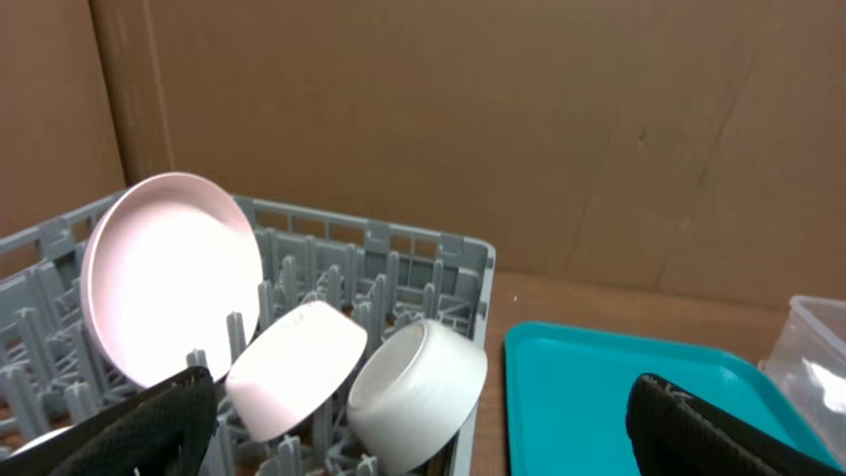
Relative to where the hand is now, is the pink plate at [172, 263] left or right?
left
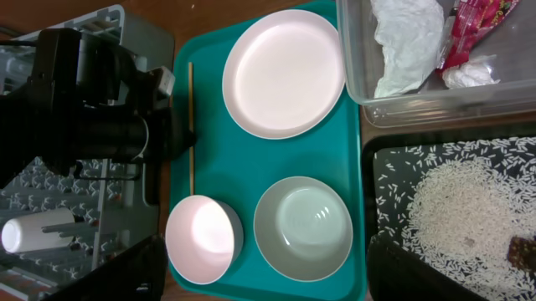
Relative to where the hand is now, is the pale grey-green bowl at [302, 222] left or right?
right
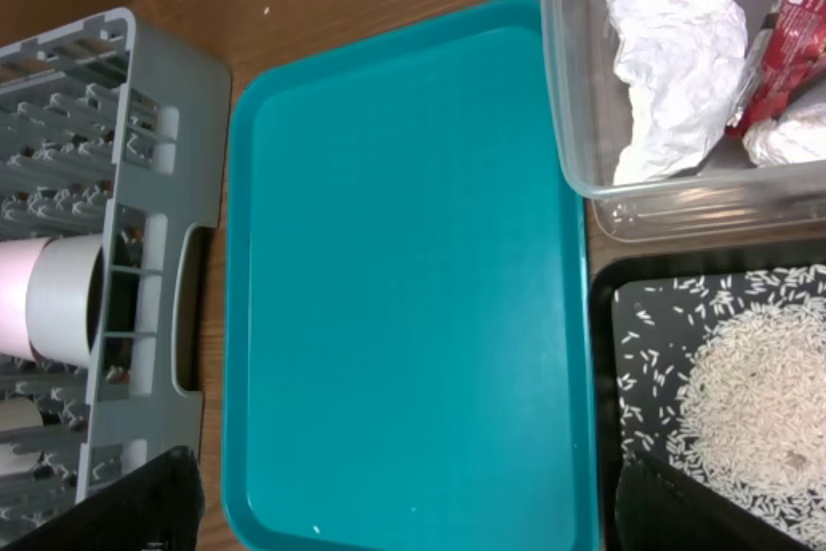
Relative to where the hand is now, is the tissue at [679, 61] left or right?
right
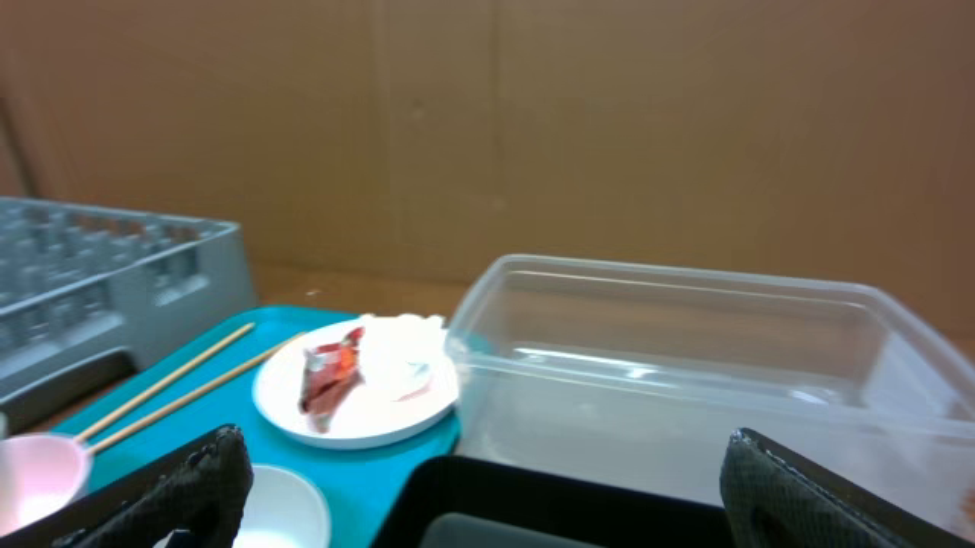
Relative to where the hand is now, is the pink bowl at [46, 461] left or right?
left
